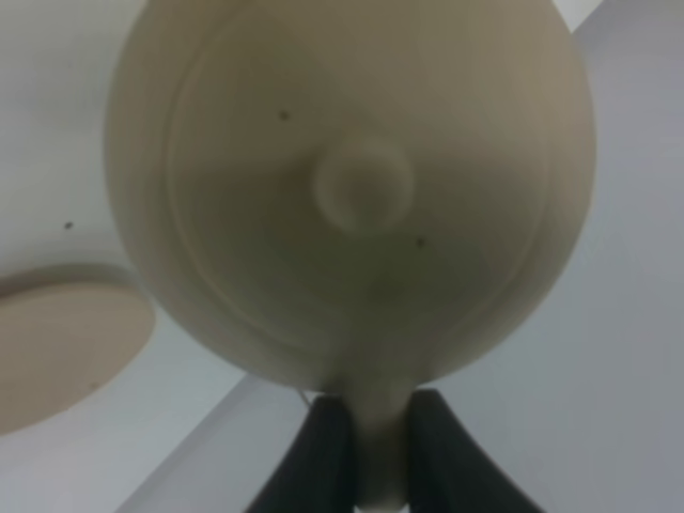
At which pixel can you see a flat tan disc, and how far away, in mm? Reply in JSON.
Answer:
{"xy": [55, 343], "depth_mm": 281}

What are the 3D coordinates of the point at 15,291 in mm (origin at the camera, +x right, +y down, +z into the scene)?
(-121, 12, 242)

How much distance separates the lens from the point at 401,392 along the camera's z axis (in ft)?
0.357

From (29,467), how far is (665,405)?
37.9 centimetres

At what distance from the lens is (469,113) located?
0.341ft

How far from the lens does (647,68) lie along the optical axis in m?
0.397

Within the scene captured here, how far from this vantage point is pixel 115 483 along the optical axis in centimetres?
50.0

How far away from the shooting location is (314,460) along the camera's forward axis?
0.301ft

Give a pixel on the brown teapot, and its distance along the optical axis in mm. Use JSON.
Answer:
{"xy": [353, 183], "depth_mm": 106}

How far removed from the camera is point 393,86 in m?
0.101

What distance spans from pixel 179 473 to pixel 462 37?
49.4 cm

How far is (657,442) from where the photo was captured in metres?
0.403

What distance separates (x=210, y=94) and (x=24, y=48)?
0.094 metres

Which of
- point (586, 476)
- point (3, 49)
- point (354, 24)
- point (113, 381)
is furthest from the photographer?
point (586, 476)

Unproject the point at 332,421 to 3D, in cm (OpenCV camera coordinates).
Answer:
(-0.2, 2.6, 10.4)

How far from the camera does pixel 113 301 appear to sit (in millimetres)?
285

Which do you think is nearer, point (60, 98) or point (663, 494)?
point (60, 98)

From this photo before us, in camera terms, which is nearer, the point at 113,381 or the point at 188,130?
the point at 188,130

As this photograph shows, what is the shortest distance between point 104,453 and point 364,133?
1.310ft
